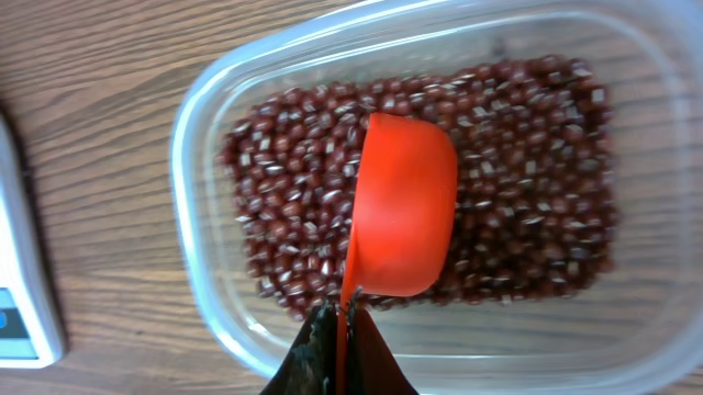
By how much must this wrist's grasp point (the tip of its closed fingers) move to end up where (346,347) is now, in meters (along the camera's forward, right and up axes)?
(-0.018, 0.000, 0.002)

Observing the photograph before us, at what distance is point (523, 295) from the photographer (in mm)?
132

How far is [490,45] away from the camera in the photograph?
0.158 metres

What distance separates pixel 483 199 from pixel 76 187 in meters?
0.251

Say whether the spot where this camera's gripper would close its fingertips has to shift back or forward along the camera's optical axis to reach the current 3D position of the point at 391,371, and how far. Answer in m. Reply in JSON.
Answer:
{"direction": "back", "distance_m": 0.033}

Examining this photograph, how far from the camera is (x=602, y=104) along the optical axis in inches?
4.59

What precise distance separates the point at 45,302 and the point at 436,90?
0.937ft

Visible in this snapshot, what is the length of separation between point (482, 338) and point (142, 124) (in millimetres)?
224

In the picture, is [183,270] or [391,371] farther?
[183,270]

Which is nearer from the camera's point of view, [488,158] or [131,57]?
[488,158]

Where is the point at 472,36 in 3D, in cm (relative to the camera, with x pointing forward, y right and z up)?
(15.9, 5.6, 7.1)

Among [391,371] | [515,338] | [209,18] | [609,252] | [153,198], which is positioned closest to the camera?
[391,371]

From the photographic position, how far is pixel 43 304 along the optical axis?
0.238 metres

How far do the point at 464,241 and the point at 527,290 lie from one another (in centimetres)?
2.9

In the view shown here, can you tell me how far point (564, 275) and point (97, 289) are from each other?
0.275 m

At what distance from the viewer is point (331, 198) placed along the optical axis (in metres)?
0.139

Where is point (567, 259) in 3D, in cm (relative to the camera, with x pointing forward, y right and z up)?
(12.7, 7.9, -2.3)

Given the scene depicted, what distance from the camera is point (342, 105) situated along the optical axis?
138mm

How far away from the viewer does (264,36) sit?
0.608ft

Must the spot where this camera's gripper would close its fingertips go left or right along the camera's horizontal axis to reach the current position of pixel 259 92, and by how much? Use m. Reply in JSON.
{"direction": "left", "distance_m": 0.047}

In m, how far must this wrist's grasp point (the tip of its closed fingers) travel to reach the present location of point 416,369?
0.113

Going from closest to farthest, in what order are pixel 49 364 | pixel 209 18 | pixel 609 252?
pixel 609 252 → pixel 209 18 → pixel 49 364

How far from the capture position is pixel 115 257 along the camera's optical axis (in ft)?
0.760

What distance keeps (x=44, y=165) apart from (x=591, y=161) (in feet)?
1.021

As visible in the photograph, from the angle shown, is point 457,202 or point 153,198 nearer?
point 457,202

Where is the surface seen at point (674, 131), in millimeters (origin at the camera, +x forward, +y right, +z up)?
(144, 133, 26)

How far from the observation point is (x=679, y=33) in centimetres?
14.0
